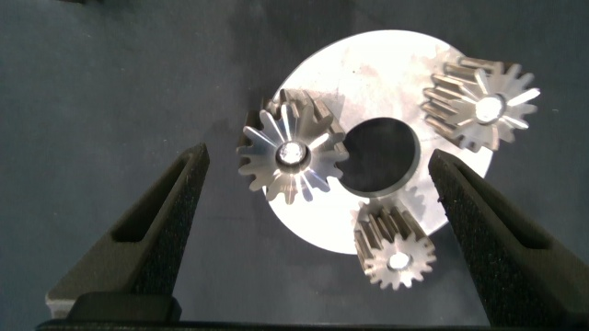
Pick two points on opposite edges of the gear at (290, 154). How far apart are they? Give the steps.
Actual size: about 5.0 cm
Endpoints: (255, 190), (332, 114)
Size in pixels = sqrt((332 - 255)^2 + (190 - 114)^2) = 108 px
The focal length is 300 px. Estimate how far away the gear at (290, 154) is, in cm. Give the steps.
Depth = focal length * actual size / size in pixels = 300 * 5.0 / 108 = 13.9 cm
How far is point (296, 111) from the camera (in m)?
0.13
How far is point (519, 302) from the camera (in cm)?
7.4
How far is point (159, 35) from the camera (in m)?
0.15
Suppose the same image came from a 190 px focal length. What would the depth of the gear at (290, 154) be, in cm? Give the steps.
Depth = focal length * actual size / size in pixels = 190 * 5.0 / 108 = 8.8 cm
